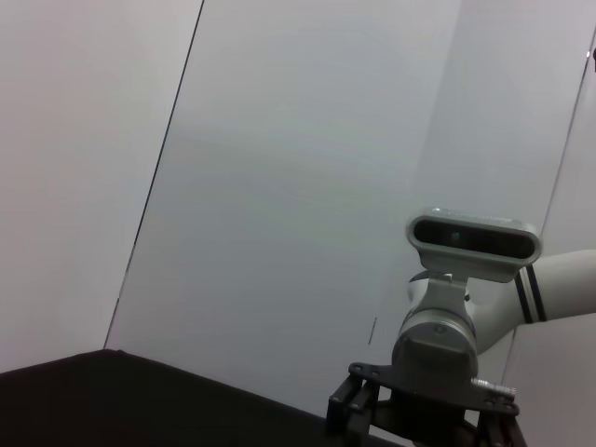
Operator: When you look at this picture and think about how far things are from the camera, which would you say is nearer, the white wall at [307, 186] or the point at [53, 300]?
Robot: The point at [53, 300].
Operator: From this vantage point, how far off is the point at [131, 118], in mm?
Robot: 821 mm.
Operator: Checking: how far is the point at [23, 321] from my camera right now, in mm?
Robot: 666 mm.
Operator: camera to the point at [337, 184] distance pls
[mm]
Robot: 892 mm.
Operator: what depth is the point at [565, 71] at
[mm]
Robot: 937 mm.
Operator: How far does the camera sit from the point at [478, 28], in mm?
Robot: 939 mm.
